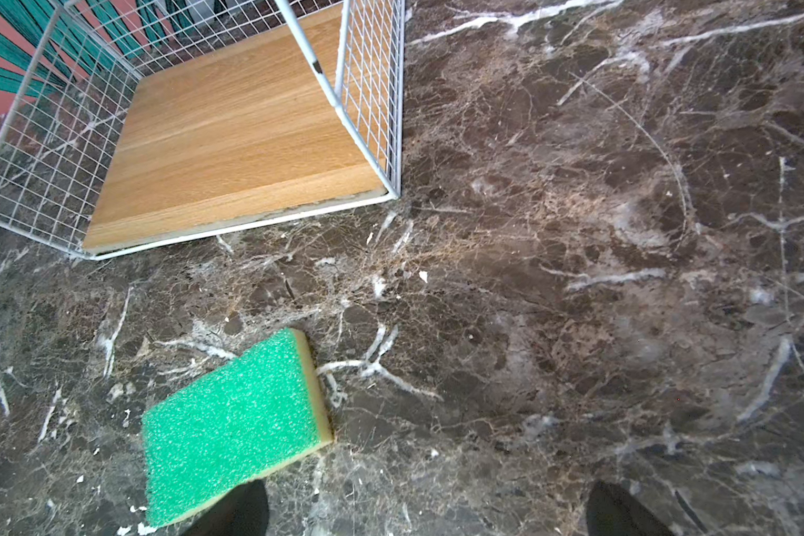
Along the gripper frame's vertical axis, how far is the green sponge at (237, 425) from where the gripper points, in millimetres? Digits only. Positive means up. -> -69
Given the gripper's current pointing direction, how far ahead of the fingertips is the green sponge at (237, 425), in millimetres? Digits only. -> 97
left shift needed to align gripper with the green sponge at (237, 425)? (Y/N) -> Y
